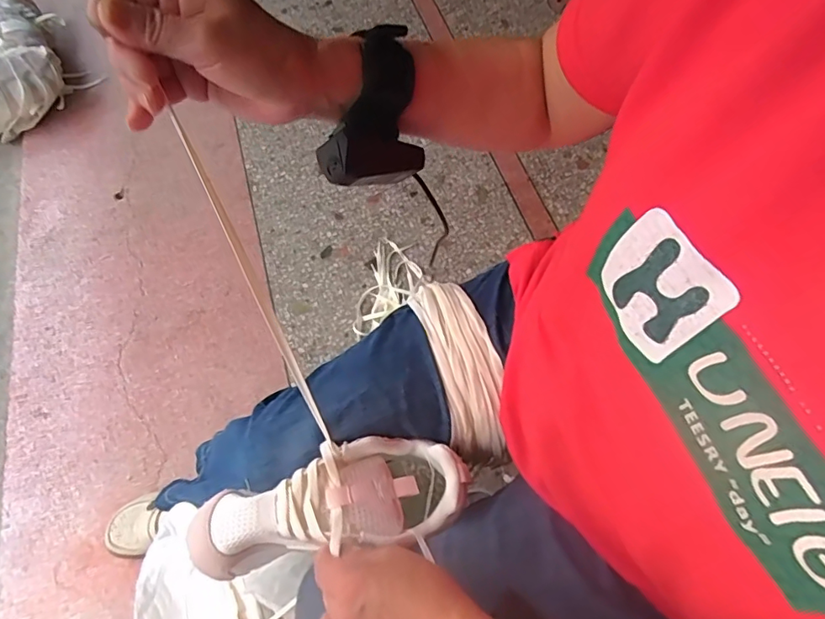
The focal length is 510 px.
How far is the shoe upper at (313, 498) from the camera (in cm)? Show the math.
Endpoints: (186, 532), (468, 478)
Real size ≈ 24.8 cm
Size in pixels = √((468 − 186)² + (532 − 478)²) = 287 px
Depth = focal length × real size / size in pixels = 510 × 24.8 / 287 = 44.1 cm
